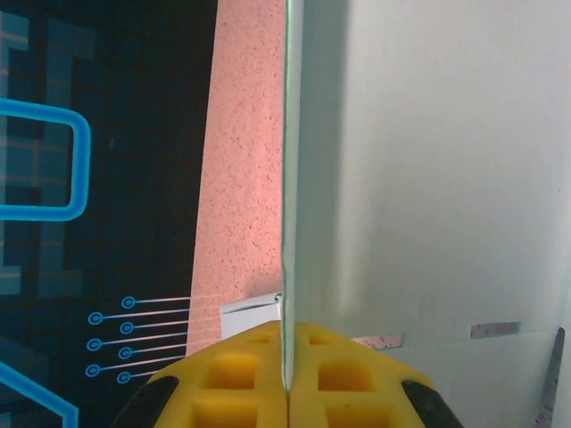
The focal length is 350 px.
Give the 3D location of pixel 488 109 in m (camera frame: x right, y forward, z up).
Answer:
(0.065, 0.111, 0.034)

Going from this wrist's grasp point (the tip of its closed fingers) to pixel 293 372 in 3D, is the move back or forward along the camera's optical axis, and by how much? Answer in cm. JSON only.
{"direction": "back", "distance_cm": 2.8}

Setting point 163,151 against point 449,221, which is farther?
point 163,151

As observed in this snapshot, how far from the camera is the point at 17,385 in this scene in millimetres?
420

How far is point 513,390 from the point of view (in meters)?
0.12

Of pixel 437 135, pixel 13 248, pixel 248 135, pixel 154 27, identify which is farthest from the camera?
pixel 154 27

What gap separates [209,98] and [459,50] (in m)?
0.42

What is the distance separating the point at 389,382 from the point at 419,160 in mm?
72

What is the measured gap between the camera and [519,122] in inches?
4.41

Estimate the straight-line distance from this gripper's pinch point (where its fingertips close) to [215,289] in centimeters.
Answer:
35.3

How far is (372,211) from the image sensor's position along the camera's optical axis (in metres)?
0.11

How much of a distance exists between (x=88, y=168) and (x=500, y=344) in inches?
17.65

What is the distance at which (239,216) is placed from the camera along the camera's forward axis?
1.248ft

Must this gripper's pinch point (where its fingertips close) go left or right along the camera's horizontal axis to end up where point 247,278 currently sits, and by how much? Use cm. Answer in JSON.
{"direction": "left", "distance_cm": 4.0}

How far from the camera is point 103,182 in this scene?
43.2 centimetres

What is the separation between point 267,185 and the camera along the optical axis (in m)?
0.33

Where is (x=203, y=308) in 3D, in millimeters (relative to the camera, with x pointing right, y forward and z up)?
(-109, 464, -127)

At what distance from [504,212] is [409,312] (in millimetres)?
46

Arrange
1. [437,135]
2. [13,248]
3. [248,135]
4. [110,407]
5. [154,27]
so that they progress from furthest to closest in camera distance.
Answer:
[110,407] > [154,27] > [13,248] > [248,135] > [437,135]

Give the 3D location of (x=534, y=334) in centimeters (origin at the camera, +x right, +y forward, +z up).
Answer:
(9.0, 12.4, -4.4)

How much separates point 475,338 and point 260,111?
287mm

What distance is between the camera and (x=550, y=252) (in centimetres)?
11.9

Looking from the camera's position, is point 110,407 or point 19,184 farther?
point 110,407

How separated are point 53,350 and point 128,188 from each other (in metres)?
0.23

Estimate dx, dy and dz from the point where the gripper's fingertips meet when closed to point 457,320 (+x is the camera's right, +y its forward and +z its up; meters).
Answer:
(0.057, 0.025, -0.002)

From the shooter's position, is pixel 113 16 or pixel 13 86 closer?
pixel 13 86

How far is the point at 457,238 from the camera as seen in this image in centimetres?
11.4
